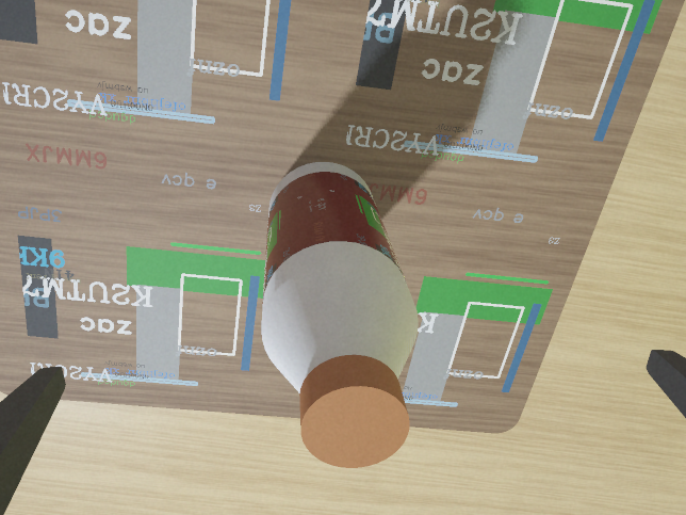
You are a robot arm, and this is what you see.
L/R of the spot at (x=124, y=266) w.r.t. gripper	left
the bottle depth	16.6 centimetres
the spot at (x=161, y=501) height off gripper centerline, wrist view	27.0 centimetres down
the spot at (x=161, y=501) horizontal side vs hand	left
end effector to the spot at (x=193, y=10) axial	19.2 centimetres
